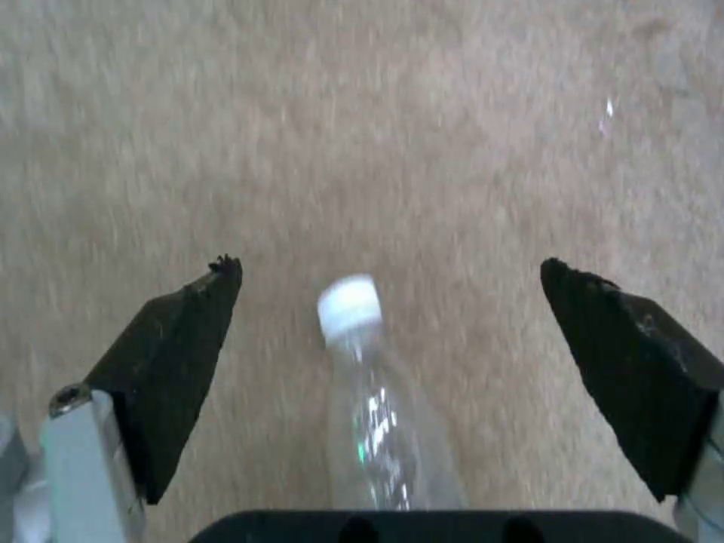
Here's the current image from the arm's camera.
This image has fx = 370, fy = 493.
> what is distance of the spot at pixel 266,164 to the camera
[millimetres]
213 mm
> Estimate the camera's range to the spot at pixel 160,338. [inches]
3.1 in
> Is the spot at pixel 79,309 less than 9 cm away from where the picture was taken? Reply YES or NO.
NO
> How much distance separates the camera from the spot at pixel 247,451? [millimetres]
176 mm
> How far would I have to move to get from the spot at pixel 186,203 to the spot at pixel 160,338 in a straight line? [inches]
5.2 in
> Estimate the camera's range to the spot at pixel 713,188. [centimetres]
33.1 cm
